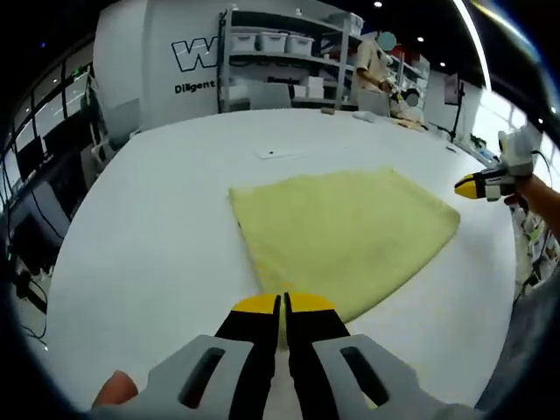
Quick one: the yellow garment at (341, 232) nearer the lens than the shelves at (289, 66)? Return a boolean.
True
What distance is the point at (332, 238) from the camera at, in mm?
Its depth is about 206 mm.
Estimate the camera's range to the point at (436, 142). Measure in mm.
Estimated at 896 mm.
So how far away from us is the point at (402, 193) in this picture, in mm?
I'd estimate 300 mm.
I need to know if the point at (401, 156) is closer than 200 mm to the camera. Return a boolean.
False
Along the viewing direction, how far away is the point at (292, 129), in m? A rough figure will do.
About 0.58 m from the camera.
